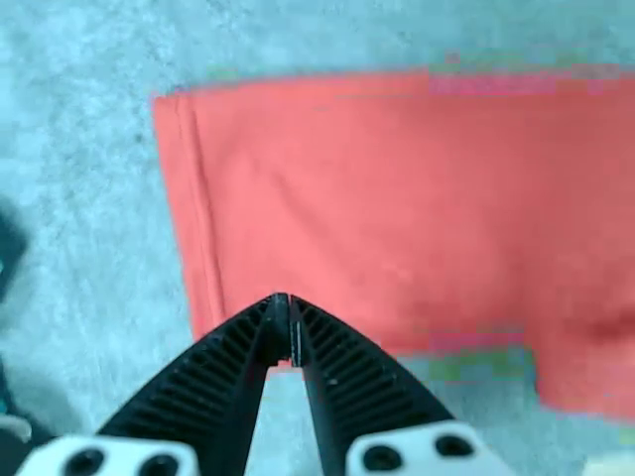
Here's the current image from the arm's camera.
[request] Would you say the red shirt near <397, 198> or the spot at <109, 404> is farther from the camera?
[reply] The spot at <109, 404>.
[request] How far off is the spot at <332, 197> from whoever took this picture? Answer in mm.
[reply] 221 millimetres.
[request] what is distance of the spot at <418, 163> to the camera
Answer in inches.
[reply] I'd estimate 8.5 inches.
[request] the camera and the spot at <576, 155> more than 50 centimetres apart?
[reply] No
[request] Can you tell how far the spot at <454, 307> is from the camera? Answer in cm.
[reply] The spot at <454, 307> sits about 23.8 centimetres away.
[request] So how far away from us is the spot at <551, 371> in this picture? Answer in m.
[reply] The camera is 0.249 metres from the spot at <551, 371>.
